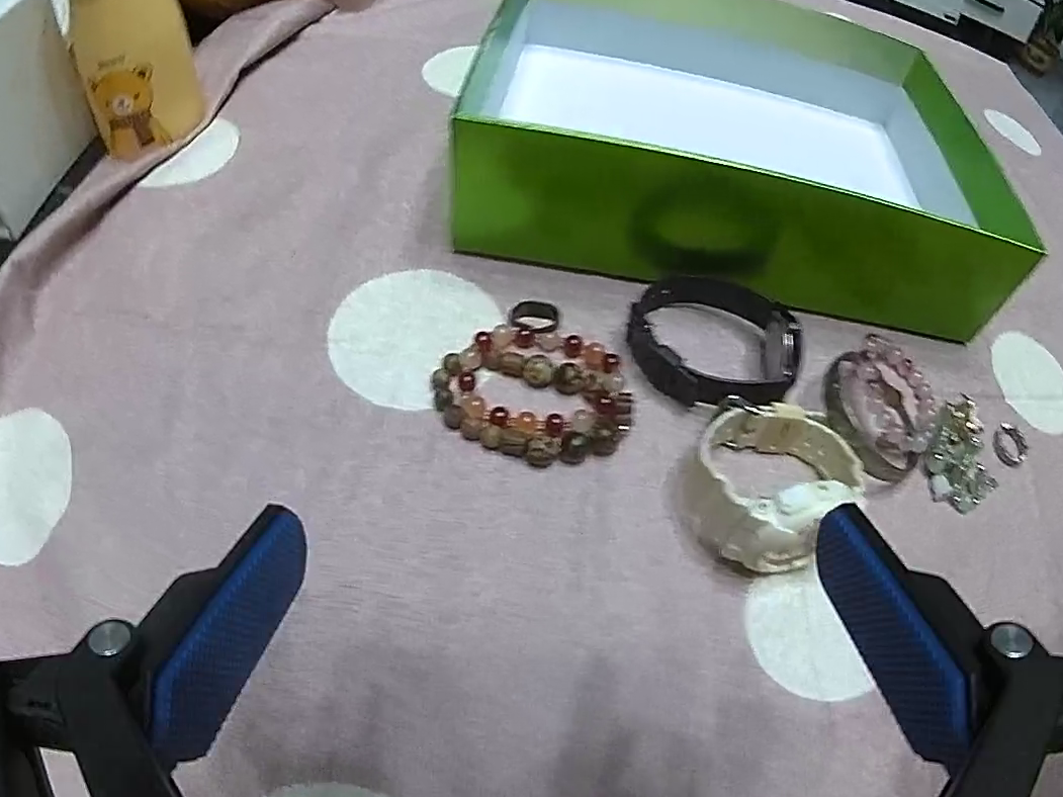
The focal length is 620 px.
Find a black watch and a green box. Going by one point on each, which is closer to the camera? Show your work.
Black watch: pixel (661, 367), depth ≈ 23.4 cm
Green box: pixel (797, 153), depth ≈ 35.5 cm
Compare the depths: 23.4 < 35.5
Closer to the camera: black watch
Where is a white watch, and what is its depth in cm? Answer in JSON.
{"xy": [769, 536], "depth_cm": 17.9}
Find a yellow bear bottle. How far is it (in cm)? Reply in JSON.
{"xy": [128, 33], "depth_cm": 23.7}
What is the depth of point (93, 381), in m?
0.207
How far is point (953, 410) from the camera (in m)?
0.239
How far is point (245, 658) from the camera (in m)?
0.078
